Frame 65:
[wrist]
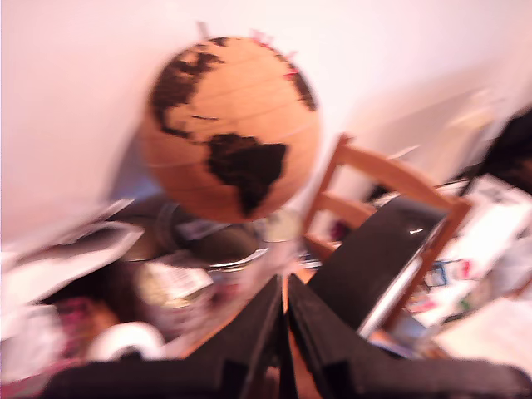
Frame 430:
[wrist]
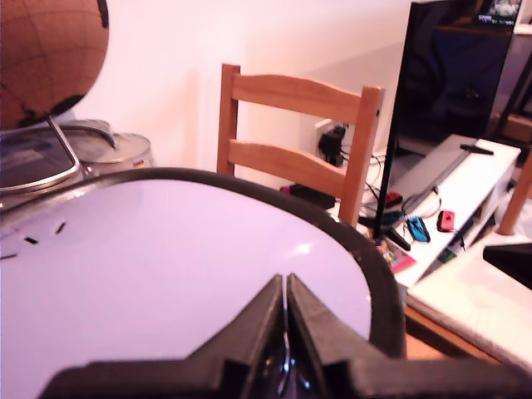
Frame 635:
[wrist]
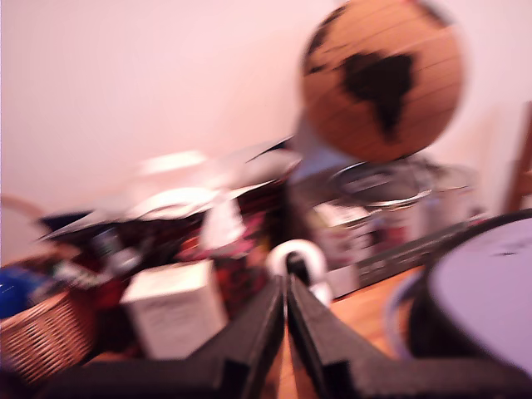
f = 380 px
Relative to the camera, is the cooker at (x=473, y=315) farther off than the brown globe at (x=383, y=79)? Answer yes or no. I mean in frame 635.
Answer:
no
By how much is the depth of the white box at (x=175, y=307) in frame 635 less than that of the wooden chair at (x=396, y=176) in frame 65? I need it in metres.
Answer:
0.386 m
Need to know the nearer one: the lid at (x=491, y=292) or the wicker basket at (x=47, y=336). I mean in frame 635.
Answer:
the lid
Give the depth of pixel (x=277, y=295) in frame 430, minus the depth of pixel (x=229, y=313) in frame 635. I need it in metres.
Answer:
-0.376 m
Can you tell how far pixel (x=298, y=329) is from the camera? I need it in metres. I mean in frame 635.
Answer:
0.101 m
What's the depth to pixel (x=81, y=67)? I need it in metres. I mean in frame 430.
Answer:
0.397 m
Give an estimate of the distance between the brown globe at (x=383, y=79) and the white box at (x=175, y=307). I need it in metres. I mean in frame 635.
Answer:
0.373 m
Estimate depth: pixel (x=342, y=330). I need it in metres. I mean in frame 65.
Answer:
0.090 m
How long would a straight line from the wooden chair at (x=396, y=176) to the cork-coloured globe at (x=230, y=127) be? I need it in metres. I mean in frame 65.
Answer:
0.499 m
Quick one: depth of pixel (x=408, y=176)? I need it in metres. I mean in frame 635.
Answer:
0.684 m
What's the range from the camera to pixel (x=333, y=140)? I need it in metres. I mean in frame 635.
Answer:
0.567 m
